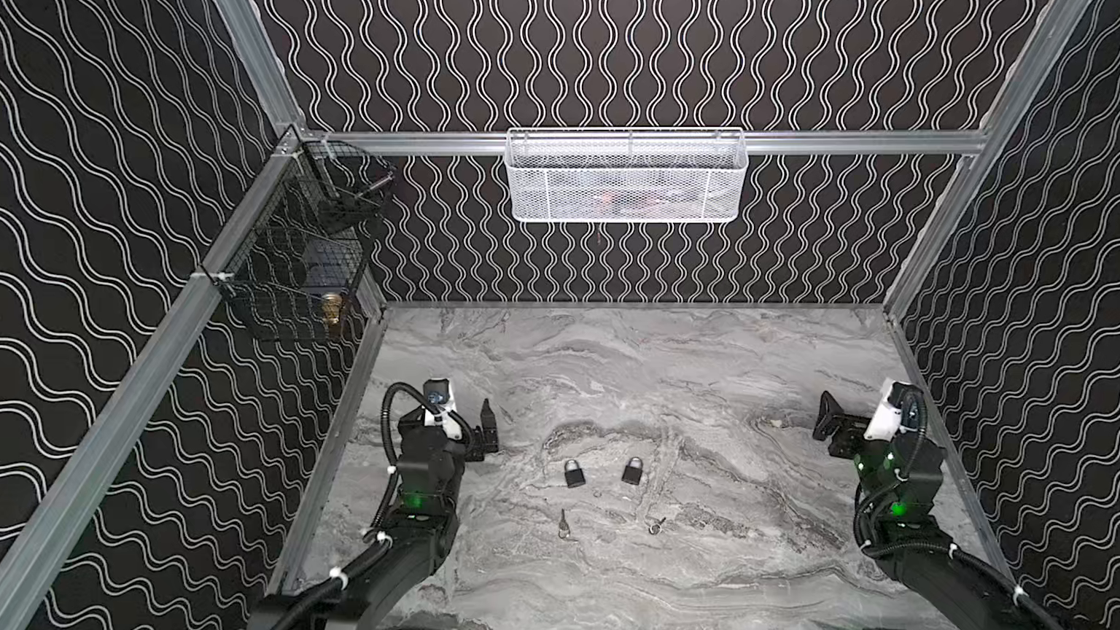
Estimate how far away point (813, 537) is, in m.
0.895
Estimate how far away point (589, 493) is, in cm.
94.8
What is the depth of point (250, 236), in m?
0.771
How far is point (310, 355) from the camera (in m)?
1.005
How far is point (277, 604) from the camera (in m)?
0.447
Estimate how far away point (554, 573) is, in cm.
86.2
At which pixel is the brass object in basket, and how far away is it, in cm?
(332, 302), 82.0 cm
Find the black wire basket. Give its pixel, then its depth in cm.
(302, 259), 92.0 cm
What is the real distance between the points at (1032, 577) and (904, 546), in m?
0.428
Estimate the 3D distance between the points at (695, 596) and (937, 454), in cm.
40.7
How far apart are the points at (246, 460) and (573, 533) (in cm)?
51.1
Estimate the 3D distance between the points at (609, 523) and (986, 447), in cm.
68.0
